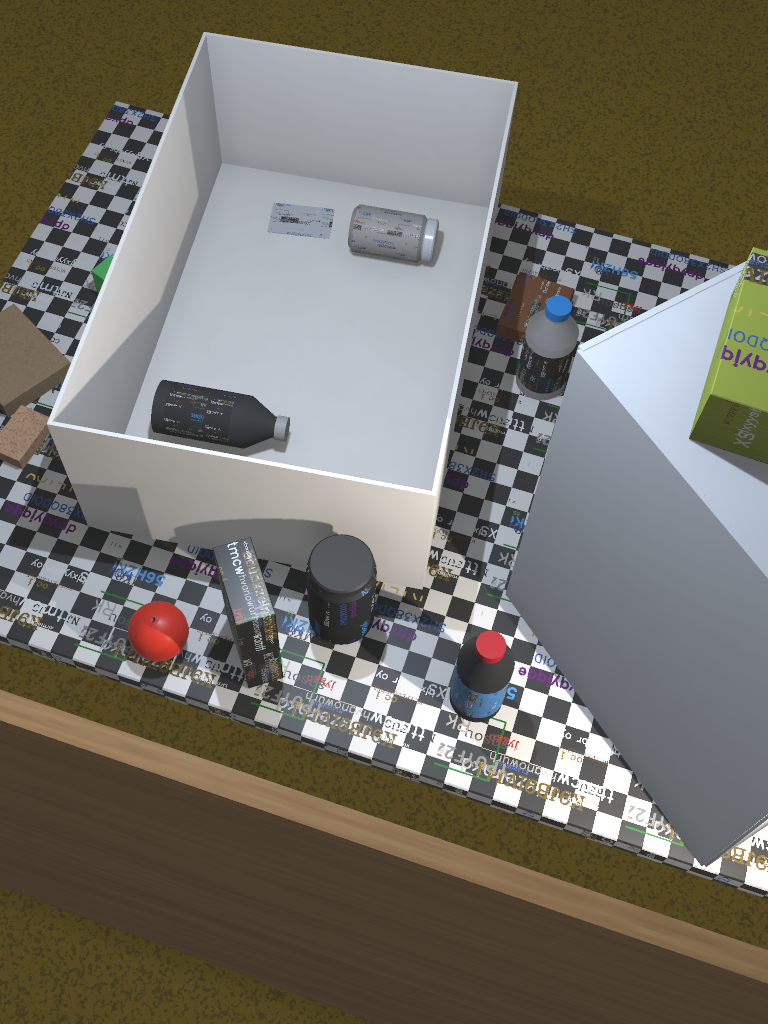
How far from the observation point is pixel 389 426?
1449mm

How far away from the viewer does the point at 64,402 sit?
120.5cm

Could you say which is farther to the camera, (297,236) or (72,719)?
(297,236)

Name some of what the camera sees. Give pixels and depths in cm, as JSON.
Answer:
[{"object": "bottle", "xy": [214, 416], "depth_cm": 137.7}]

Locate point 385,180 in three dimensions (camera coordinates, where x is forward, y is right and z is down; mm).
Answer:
(1621, 2, -461)

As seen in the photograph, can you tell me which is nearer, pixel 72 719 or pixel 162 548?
pixel 72 719

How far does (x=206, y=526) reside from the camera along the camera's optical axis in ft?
4.304

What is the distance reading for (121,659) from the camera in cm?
129.4

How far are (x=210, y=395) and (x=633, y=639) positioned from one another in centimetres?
58.8

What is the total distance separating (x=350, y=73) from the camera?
1472mm

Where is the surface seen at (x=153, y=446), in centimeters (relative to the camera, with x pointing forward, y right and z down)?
(117.7, -23.3, -6.6)

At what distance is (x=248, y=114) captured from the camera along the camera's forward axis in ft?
5.133

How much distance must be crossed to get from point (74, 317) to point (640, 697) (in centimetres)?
87.1

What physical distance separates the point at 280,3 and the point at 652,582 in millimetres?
2254

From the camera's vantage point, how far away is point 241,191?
1.628 meters

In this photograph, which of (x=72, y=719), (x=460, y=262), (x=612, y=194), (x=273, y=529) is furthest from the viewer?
(x=612, y=194)

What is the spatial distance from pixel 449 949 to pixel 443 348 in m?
0.777

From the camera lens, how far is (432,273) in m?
1.568
